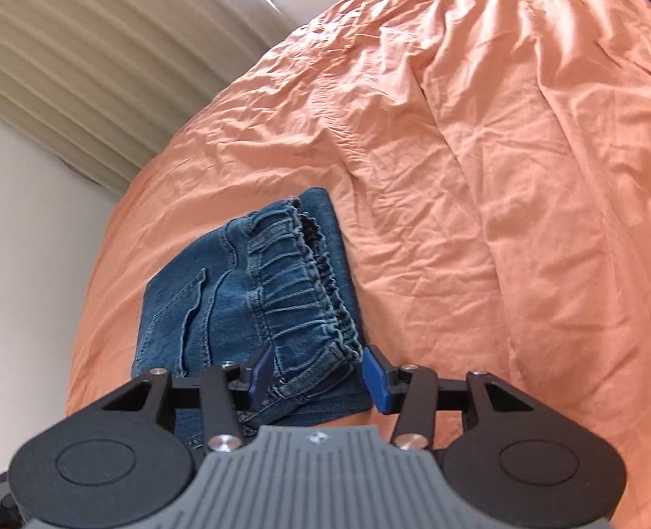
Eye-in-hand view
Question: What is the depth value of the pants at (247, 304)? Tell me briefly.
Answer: Approximately 271 mm.

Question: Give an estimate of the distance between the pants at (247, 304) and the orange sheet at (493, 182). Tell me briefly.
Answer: 228 mm or so.

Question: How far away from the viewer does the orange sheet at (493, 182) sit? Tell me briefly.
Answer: About 219 mm.

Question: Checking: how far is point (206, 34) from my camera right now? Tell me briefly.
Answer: Approximately 1128 mm.

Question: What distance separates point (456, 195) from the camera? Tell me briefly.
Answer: Estimated at 246 mm.

